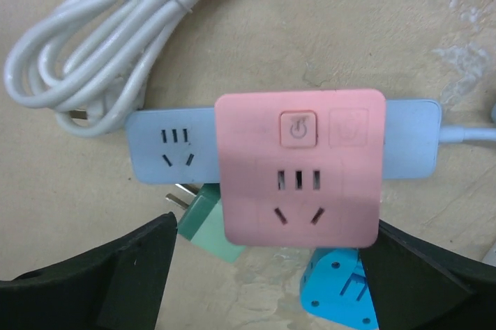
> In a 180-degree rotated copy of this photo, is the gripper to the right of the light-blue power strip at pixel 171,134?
No.
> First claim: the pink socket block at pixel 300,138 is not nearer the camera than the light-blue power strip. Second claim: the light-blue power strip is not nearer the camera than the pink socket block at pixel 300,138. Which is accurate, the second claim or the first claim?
The second claim.
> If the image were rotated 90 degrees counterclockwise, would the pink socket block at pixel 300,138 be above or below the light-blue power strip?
Above.
